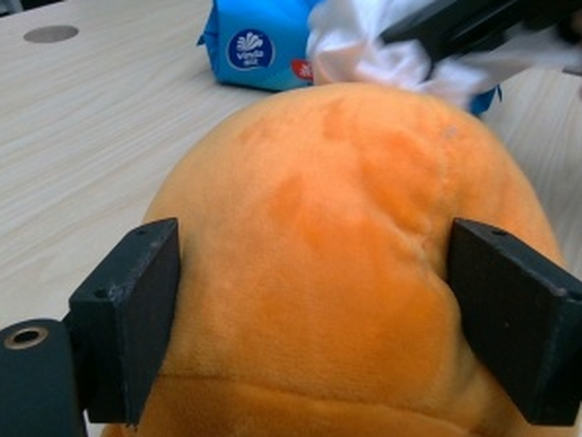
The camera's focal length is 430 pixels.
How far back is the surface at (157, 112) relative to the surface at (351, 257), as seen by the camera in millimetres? approximately 214 millimetres
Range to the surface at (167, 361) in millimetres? approximately 82 millimetres
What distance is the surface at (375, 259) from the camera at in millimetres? approximately 84 millimetres
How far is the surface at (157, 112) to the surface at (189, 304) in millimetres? approximately 242 millimetres
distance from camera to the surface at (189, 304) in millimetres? approximately 86 millimetres
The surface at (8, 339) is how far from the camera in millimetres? approximately 59 millimetres
